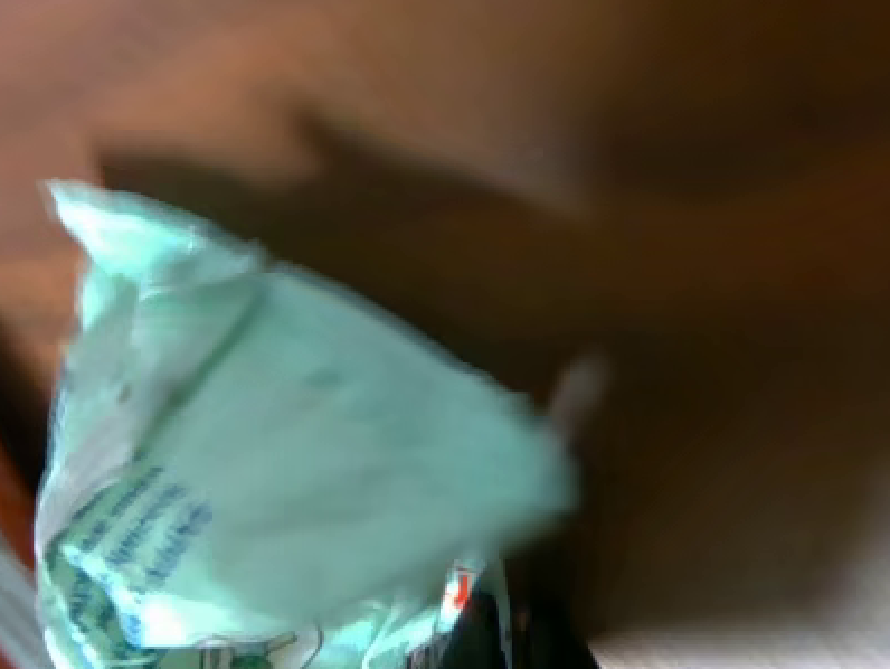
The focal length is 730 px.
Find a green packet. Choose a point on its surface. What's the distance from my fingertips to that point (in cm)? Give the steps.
Where the fingertips would meet: at (490, 653), depth ≈ 9.5 cm
Green packet: at (303, 475), depth ≈ 8.9 cm
Forward = object depth - fingertip depth = 8.9 - 9.5 = -0.6 cm
Right of the fingertips ≈ -2.3 cm
Down from the fingertips ≈ -2.4 cm
Distance = √(forward² + right² + down²) = √((-0.6)² + (-2.3)² + (-2.4)²) = 3.4 cm
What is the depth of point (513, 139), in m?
0.075
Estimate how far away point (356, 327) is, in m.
0.087
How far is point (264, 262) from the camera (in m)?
0.092
